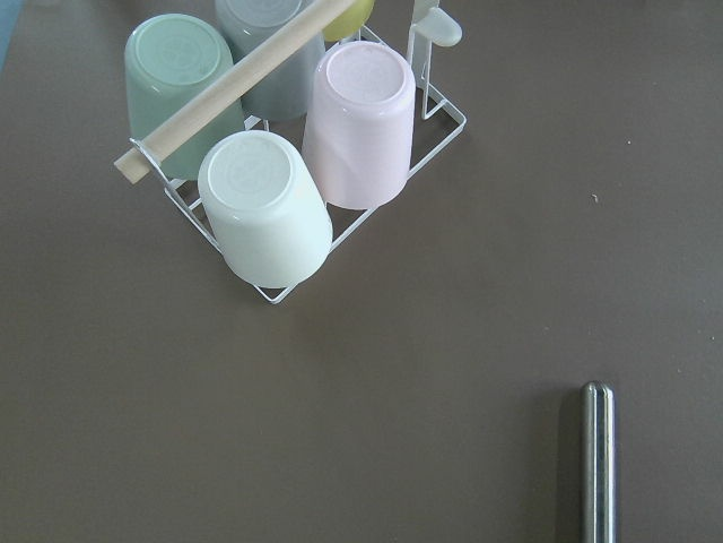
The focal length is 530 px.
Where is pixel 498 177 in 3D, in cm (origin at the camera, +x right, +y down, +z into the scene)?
(11.8, -8.4, 45.5)

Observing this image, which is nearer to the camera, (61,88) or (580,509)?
(580,509)

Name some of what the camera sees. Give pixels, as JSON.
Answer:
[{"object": "cup rack", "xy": [209, 234]}]

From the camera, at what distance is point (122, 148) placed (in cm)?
44.8

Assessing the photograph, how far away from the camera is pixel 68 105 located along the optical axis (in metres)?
0.455

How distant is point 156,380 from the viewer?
1.338 feet

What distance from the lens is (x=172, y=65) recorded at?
0.938 feet

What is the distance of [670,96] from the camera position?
0.478 meters

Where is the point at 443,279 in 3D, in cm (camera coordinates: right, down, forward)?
(6.7, 0.5, 43.4)

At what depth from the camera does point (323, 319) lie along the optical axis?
42.3 centimetres

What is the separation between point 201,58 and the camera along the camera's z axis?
29.0cm

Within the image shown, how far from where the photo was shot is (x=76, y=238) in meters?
0.430

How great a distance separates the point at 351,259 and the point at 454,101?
0.172 m

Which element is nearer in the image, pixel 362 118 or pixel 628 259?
pixel 362 118

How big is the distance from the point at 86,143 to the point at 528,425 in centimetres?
43.3

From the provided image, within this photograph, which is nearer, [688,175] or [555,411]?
[555,411]

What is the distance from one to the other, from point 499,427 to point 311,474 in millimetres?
150

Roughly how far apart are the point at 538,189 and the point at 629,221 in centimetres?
8.2
